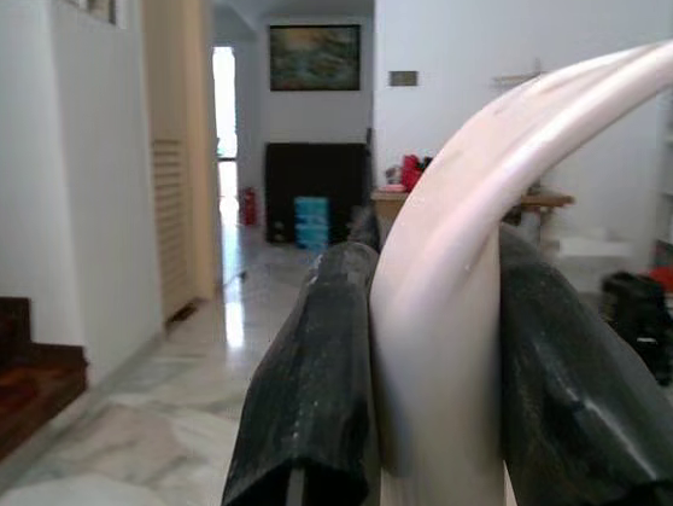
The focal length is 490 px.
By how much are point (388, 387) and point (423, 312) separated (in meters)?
0.013

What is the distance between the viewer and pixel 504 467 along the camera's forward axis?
7.4cm

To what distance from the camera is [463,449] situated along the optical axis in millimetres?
70

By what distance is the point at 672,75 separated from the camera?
60 millimetres

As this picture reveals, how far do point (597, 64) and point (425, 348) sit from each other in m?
0.046

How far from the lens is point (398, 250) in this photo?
0.228 feet

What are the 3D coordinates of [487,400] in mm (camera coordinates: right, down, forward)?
(21, 20, 68)

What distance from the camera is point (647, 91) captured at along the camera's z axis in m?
0.061

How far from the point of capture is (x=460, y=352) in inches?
2.53

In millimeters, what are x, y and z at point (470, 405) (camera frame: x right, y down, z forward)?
(18, 21, 67)

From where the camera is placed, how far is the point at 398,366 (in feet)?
0.218

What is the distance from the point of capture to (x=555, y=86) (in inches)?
2.68

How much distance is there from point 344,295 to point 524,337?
27 millimetres

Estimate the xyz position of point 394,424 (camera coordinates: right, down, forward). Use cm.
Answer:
(0.8, 2.4, 7.1)

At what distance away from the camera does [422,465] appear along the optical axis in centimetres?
7.2

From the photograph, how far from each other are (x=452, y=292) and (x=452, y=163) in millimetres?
21

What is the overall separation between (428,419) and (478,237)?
2.6cm
